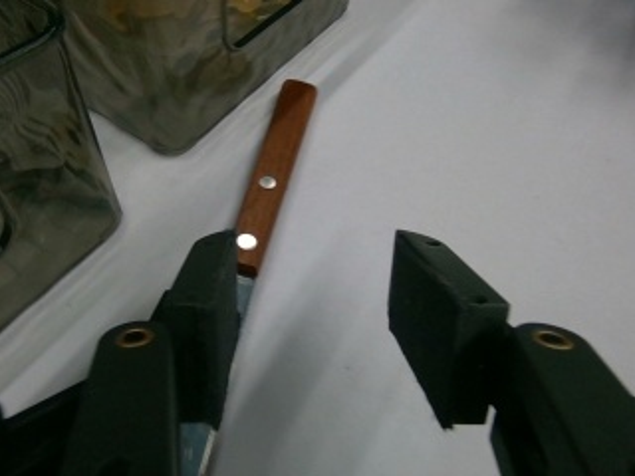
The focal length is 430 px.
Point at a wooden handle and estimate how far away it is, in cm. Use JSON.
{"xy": [296, 100], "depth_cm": 18.5}
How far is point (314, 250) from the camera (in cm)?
16.0
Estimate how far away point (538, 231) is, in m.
0.174
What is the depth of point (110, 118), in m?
0.180
